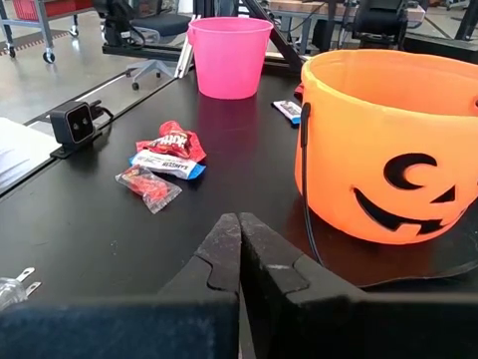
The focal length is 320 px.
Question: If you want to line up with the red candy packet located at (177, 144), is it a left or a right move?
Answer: left

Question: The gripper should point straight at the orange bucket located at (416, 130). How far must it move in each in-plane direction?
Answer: right by 127 mm / up by 12 mm

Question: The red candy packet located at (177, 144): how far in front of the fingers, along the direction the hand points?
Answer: 289 mm

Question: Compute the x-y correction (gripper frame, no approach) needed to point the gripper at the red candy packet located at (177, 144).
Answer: left by 42 mm / down by 45 mm

